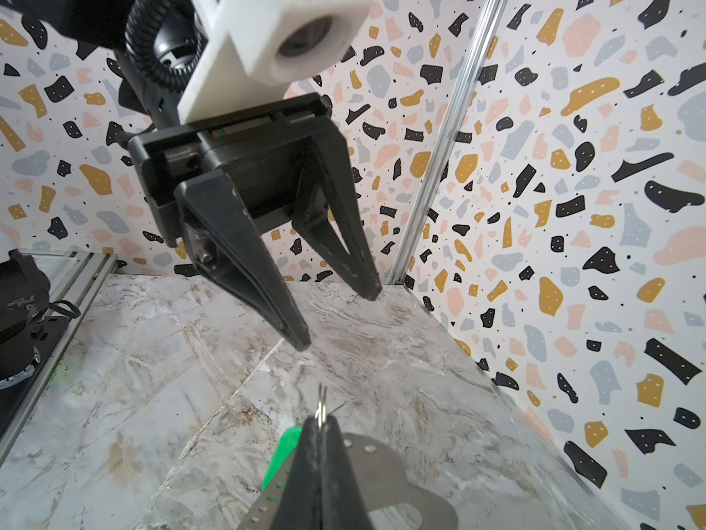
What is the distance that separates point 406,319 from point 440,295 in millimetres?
126

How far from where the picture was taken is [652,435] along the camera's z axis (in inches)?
17.63

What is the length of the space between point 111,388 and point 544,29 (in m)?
0.91

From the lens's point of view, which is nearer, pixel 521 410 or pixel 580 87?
pixel 580 87

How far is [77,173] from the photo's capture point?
0.51m

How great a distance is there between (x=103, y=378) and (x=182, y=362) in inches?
3.87

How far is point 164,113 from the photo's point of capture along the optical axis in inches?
5.82

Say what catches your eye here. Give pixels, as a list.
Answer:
- green key (281, 453)

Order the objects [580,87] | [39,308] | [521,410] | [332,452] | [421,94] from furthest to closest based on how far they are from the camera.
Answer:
[421,94] → [521,410] → [580,87] → [39,308] → [332,452]

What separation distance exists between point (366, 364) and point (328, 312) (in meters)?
0.15

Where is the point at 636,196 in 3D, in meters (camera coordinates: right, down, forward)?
(0.401, -0.092, 0.474)

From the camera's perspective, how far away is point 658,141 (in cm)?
45.6

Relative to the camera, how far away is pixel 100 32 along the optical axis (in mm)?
151

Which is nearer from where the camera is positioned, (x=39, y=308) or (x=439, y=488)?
(x=39, y=308)

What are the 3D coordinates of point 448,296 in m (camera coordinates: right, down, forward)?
(0.229, 0.072, 0.762)

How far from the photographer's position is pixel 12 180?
1.573 ft

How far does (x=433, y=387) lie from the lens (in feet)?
1.80

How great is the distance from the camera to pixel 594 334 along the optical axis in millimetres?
507
